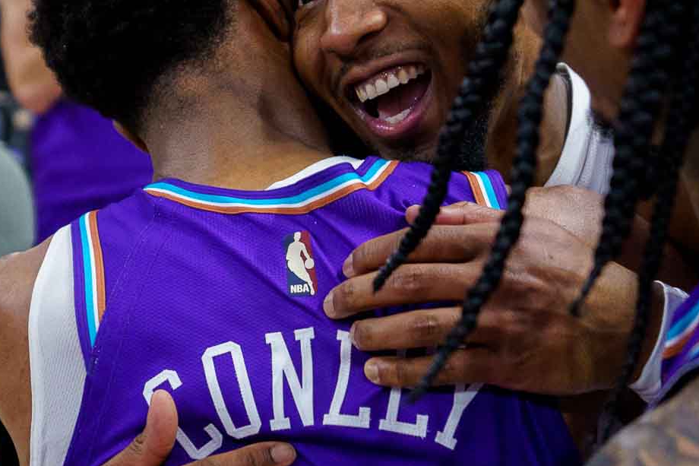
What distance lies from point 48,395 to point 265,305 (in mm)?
265

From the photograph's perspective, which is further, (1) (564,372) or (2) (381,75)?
(2) (381,75)

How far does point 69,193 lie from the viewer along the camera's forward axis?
4.00 metres

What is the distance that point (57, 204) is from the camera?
4.03 metres

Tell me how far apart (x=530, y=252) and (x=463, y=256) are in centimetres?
9

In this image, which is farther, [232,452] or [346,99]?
[346,99]

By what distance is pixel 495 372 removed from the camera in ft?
5.08

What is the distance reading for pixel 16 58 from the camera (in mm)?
4278

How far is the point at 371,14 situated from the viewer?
6.47ft

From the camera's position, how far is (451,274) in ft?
4.97

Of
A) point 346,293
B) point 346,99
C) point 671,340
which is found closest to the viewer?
point 671,340

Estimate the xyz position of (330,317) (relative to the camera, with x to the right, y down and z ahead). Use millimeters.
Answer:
(-21, 91, 1552)

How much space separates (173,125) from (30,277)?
0.29 m

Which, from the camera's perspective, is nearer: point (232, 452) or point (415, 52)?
point (232, 452)

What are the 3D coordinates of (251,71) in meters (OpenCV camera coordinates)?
(-0.13, -0.21, 1.84)

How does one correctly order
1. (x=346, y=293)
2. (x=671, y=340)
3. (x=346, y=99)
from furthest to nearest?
(x=346, y=99) > (x=346, y=293) > (x=671, y=340)

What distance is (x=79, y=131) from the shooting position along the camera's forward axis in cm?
400

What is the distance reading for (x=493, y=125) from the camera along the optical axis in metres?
2.23

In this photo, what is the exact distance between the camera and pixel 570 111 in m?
2.13

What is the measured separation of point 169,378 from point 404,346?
0.84 feet

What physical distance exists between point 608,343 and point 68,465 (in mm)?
629

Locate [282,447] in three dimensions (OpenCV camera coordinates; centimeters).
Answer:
(-7, 23, 154)

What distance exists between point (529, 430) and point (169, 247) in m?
0.45
